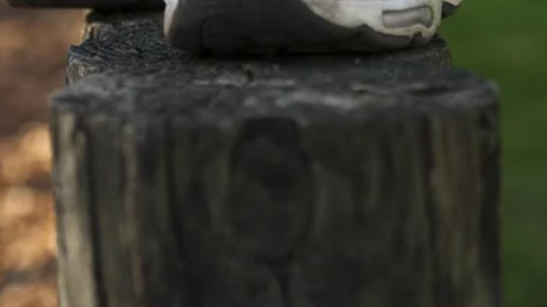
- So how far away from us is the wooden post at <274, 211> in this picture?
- I'd estimate 74.4 centimetres.
